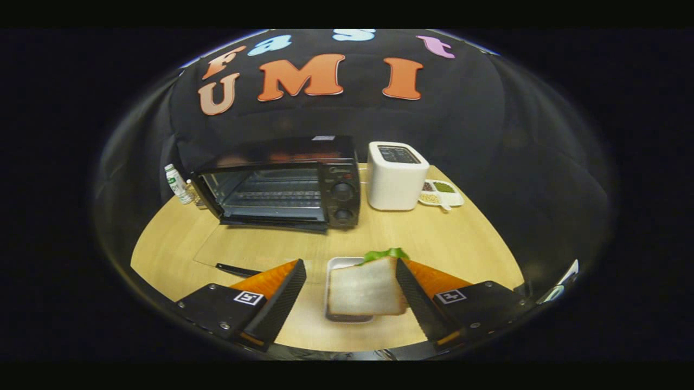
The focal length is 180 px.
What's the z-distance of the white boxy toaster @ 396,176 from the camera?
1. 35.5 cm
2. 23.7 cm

1.

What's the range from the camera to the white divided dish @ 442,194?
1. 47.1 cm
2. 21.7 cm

1.

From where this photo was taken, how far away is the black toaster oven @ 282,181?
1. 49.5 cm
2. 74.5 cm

1.

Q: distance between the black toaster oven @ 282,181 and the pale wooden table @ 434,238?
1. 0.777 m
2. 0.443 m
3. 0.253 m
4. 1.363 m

2.

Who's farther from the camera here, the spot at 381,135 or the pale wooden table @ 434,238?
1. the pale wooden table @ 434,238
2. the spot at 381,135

2.

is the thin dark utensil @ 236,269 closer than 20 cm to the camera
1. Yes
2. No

2.

